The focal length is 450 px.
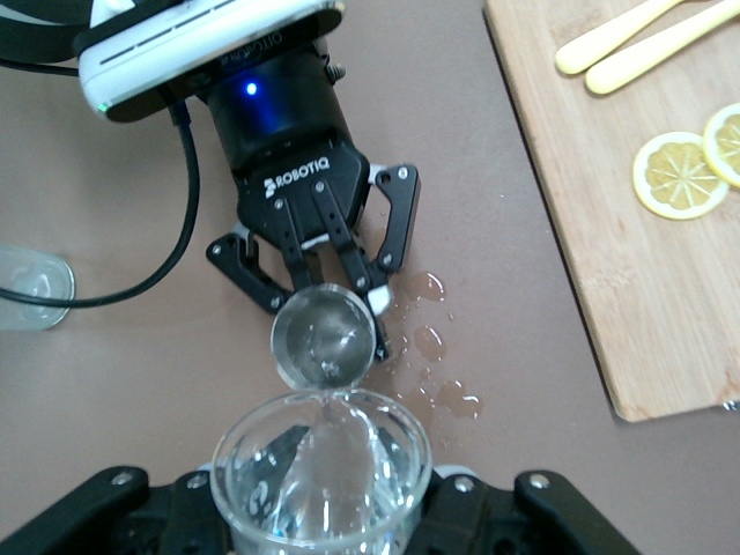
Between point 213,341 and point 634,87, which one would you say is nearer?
point 634,87

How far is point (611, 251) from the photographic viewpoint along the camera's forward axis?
0.30 metres

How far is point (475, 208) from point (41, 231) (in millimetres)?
398

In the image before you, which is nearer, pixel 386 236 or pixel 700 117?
pixel 386 236

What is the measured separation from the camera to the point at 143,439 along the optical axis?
373 millimetres

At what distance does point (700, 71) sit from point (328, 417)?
340 mm

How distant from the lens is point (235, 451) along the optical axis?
12.0 centimetres

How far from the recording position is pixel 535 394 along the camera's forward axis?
31.6 centimetres

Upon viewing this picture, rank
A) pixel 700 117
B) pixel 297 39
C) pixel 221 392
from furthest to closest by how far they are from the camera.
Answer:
pixel 221 392 → pixel 700 117 → pixel 297 39

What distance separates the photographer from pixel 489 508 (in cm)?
10.2

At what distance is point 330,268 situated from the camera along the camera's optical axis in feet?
1.16

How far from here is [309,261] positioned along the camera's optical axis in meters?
0.23

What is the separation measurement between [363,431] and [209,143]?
33.8 centimetres

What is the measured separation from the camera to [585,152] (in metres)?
0.31

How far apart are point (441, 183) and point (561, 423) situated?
0.20m

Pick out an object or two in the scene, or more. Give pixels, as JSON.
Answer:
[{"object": "glass cup", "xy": [322, 468]}]

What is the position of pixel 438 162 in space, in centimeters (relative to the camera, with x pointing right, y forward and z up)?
(5.1, 34.9, 9.1)

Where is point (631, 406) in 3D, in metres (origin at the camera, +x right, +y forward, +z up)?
(0.167, 0.286, -0.082)
